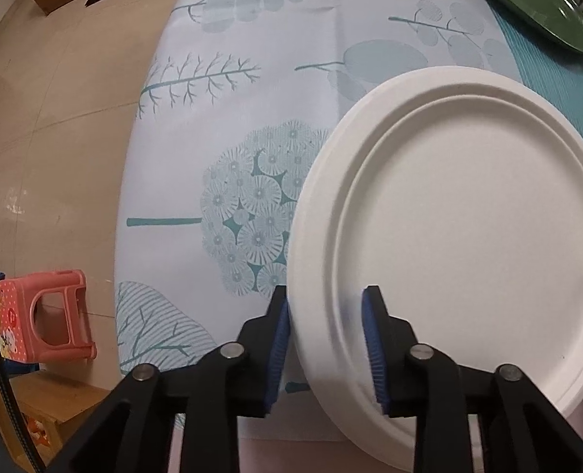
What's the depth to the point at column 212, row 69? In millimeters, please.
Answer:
That's 149 mm.
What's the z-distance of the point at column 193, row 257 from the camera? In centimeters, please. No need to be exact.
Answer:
14 cm from the camera.
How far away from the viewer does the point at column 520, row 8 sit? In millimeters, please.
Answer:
About 132 mm from the camera.
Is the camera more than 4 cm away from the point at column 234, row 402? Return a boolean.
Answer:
true
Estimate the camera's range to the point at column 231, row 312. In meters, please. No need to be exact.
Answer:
0.13 m from the camera.
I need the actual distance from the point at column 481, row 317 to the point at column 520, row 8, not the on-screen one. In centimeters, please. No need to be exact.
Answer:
Looks like 24 cm.
